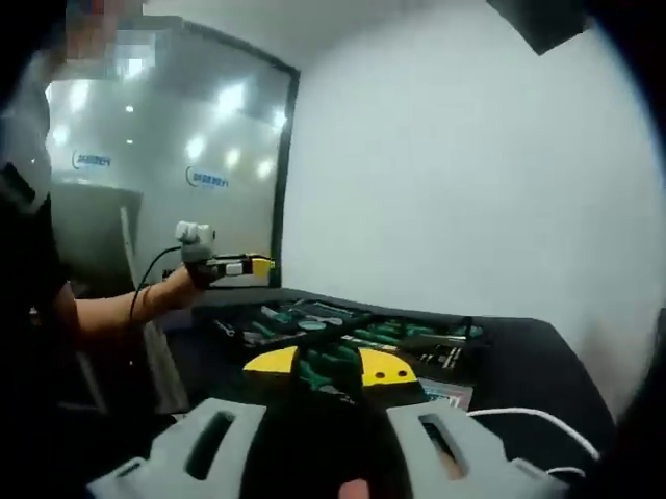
- Camera-wise, the spot at pixel (x=389, y=233) or the spot at pixel (x=384, y=372), which is closer?
- The spot at pixel (x=384, y=372).
- Looking at this photo, is the spot at pixel (x=297, y=127) or the spot at pixel (x=202, y=318) farther from where the picture was taken?
- The spot at pixel (x=297, y=127).
- Work out how far the spot at pixel (x=384, y=240) is from the camera's viewpoint. (in inches) A rough figure will do. Write numbers in words.
- Thirty-two inches.
- The spot at pixel (x=346, y=287) — depth, in inches? A rough figure will do. Write numbers in words.
- Thirty-six inches.
- Give the 3D distance separating the spot at pixel (x=297, y=127) and the spot at pixel (x=384, y=372). (in inches) A rough figure will do. Write numbers in words.
- Fifty-five inches.
